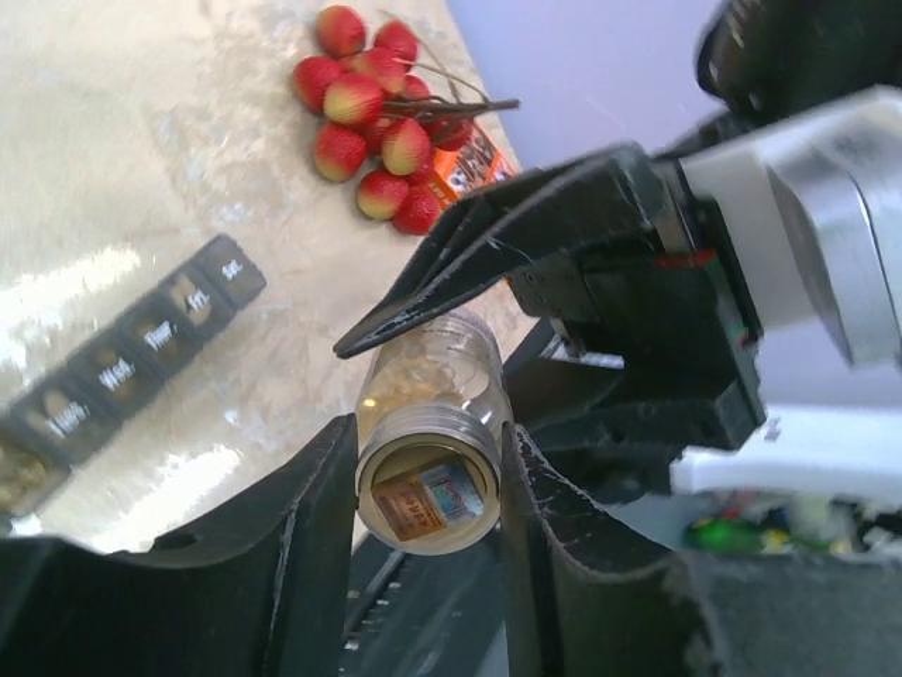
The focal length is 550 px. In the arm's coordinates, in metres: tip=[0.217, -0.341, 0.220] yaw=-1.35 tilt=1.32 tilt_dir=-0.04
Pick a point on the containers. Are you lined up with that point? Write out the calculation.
Containers: at (134, 354)
Spot straight below the gripper: (158, 491)
Error right in the picture ≈ -0.032 m
Error up in the picture ≈ 0.060 m
Picture right, in the arm's axes = (cos(yaw), sin(yaw)) = (cos(-1.35), sin(-1.35)) = (0.219, -0.976)
Picture up, in the arm's axes = (-sin(yaw), cos(yaw)) = (0.976, 0.219)
Move = error right · picture right + error up · picture up = -0.032 · (0.219, -0.976) + 0.060 · (0.976, 0.219) = (0.052, 0.044) m
Goal = tip + move = (0.217, -0.341) + (0.052, 0.044) = (0.269, -0.297) m
Distance to move = √(0.052² + 0.044²) = 0.068 m
Lined up (within 0.02 m)? 0.068 ≥ 0.02, so no
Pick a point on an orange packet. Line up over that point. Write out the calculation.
Orange packet: at (472, 161)
Spot straight below the gripper: (158, 491)
Error right in the picture ≈ 0.208 m
Error up in the picture ≈ 0.313 m
Picture right, in the arm's axes = (cos(yaw), sin(yaw)) = (cos(-1.35), sin(-1.35)) = (0.219, -0.976)
Picture up, in the arm's axes = (-sin(yaw), cos(yaw)) = (0.976, 0.219)
Move = error right · picture right + error up · picture up = 0.208 · (0.219, -0.976) + 0.313 · (0.976, 0.219) = (0.351, -0.134) m
Goal = tip + move = (0.217, -0.341) + (0.351, -0.134) = (0.568, -0.475) m
Distance to move = √(0.351² + (-0.134)²) = 0.376 m
Lined up to begin with (within 0.02 m)? 0.376 ≥ 0.02, so no
